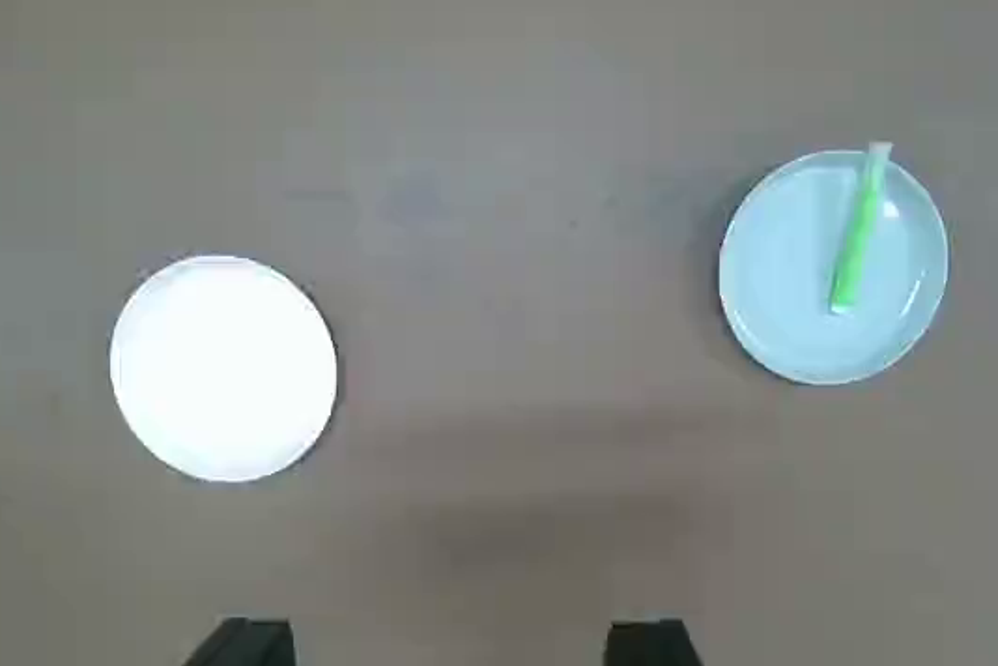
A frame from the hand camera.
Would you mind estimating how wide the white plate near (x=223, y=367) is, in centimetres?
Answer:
18.6 cm.
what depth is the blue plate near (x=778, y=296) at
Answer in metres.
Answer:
0.589 m.
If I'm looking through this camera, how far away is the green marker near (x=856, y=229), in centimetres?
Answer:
57.2 cm.
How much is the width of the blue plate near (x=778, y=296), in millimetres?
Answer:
186 mm.
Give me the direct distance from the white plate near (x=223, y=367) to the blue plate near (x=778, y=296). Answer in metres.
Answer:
0.458 m.
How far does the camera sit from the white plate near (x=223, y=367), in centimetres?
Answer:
59.3 cm.
